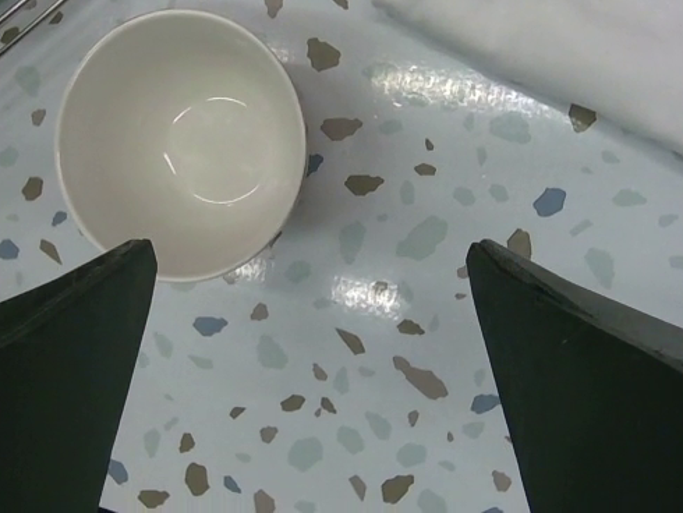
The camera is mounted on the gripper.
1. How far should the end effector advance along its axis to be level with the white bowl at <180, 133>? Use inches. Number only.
5.2
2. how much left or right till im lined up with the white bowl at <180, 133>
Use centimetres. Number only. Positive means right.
-7.1
